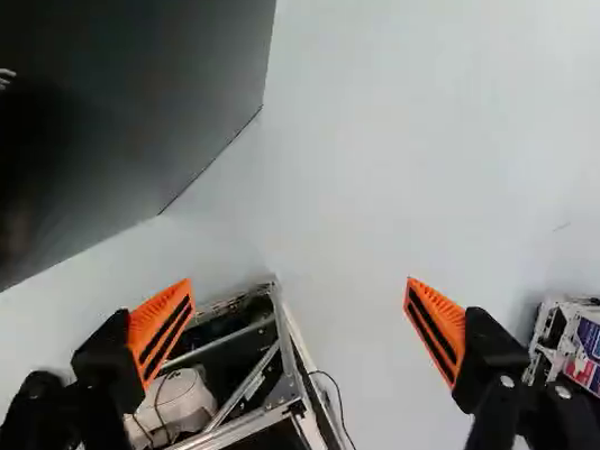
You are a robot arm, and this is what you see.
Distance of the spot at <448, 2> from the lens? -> 844mm, roughly.
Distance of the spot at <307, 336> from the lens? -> 993mm, roughly.
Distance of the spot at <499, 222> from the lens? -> 1039mm, roughly.
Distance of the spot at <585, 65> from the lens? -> 968mm, roughly.
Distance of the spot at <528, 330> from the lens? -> 1179mm, roughly.
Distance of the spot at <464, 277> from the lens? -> 1062mm, roughly.
